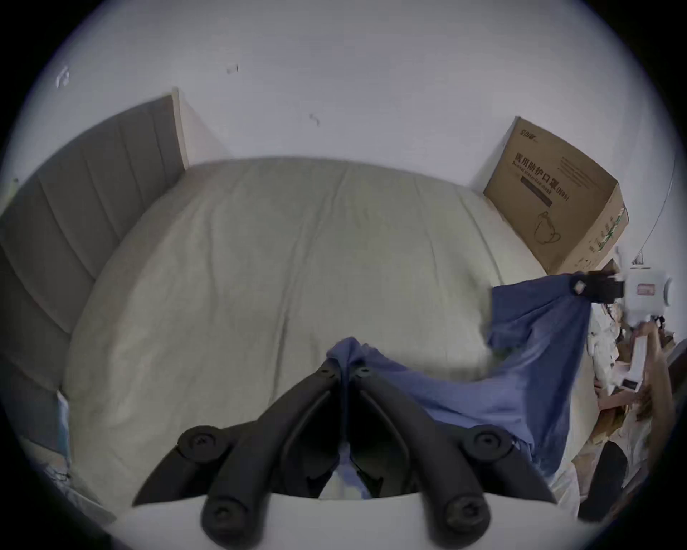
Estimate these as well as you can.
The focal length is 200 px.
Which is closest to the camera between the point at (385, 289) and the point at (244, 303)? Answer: The point at (244, 303)
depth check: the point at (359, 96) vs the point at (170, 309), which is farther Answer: The point at (359, 96)
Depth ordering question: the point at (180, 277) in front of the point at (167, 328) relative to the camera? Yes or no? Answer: No
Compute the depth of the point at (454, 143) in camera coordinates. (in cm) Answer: 71.2 centimeters
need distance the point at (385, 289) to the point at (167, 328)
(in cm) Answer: 39.5 centimeters
